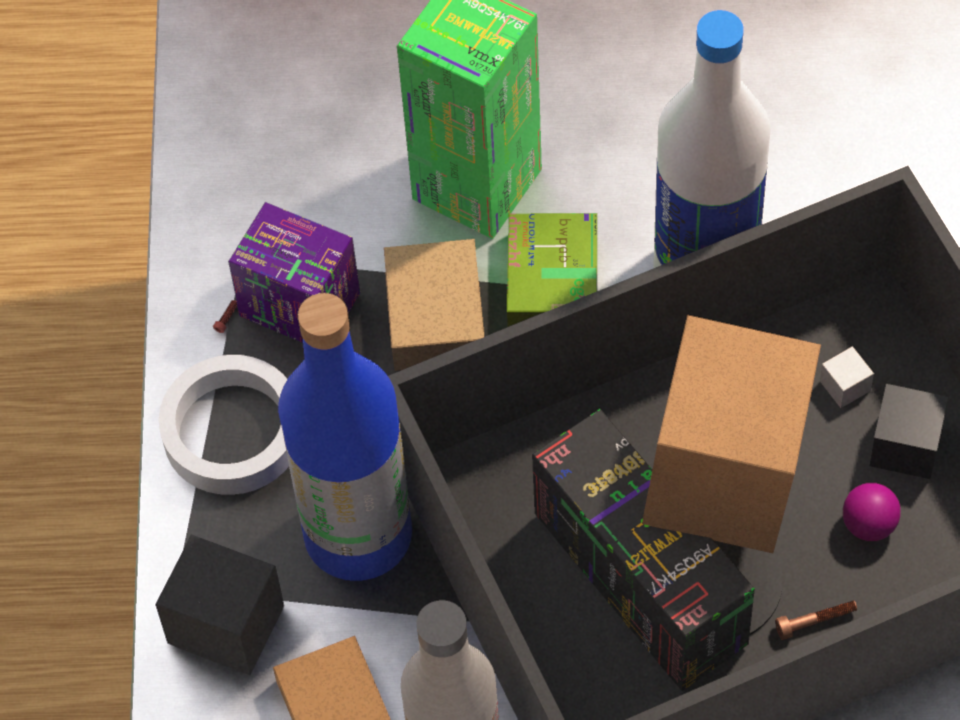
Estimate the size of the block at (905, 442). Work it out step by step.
Real span ≈ 6.0 cm
Opposite edges: (899, 472), (916, 390)
Span in pixels = √((916 - 899)² + (472 - 390)²) = 84 px
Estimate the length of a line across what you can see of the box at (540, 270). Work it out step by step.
Real span ≈ 6.4 cm
Opposite edges: (508, 270), (597, 270)
Span in pixels = 597 - 508 = 89 px
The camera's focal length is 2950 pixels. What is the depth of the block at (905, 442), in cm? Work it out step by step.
Depth = focal length × real span / span in pixels = 2950 × 6.0 / 84 = 210.7 cm
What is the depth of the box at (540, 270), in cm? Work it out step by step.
Depth = focal length × real span / span in pixels = 2950 × 6.4 / 89 = 212.1 cm
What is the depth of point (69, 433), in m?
2.811
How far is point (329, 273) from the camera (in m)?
2.076
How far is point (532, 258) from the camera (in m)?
2.135
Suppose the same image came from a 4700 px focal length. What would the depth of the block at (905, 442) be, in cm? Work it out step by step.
Depth = focal length × real span / span in pixels = 4700 × 6.0 / 84 = 335.7 cm
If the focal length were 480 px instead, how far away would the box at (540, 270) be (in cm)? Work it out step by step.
Depth = focal length × real span / span in pixels = 480 × 6.4 / 89 = 34.5 cm
